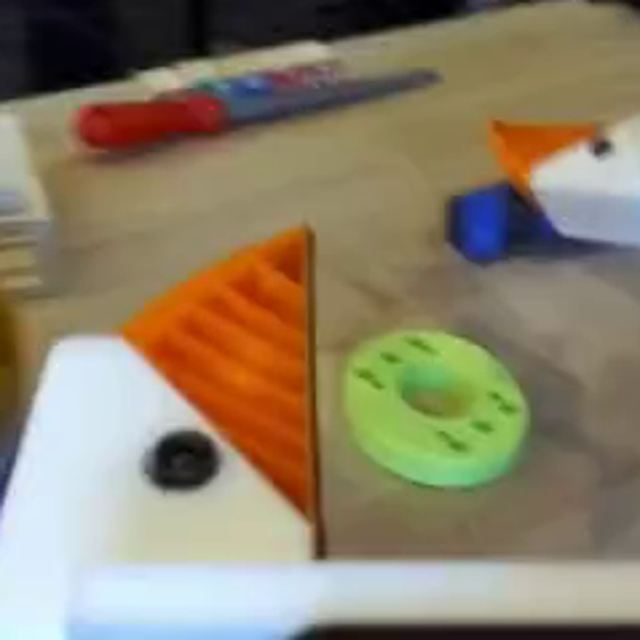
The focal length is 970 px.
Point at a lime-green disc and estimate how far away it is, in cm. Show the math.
Pixel: (437, 411)
Endpoints: (344, 409), (528, 409)
Apparent size = 528 - 344 = 184 px
Real size ≈ 8.4 cm
Depth = focal length * real size / apparent size = 970 * 8.4 / 184 = 44.3 cm
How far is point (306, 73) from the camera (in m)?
0.719
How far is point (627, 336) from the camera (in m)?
0.520
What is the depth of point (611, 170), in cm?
36.4
